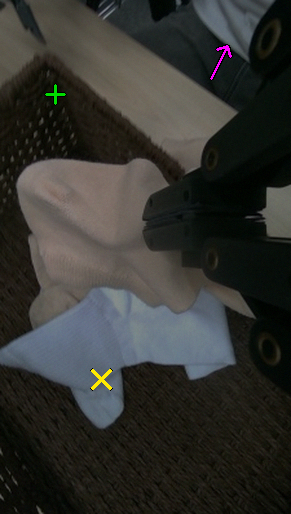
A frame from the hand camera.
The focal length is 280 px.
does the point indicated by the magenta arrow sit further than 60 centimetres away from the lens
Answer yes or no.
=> No.
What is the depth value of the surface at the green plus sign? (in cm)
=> Approximately 23.9 centimetres.
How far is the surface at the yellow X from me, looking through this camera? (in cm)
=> Approximately 23.9 centimetres.
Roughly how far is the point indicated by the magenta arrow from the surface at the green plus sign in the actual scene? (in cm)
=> Approximately 33.3 centimetres.
